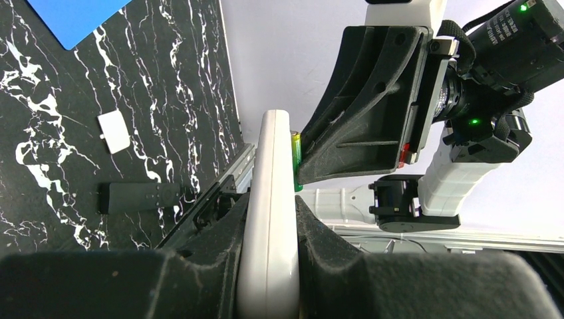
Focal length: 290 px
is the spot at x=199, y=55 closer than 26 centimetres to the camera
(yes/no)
No
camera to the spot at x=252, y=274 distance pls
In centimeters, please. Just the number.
7.3
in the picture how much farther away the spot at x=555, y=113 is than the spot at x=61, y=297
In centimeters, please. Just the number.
63.3
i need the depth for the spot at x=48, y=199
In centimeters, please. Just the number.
28.2
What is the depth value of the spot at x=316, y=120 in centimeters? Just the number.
20.1
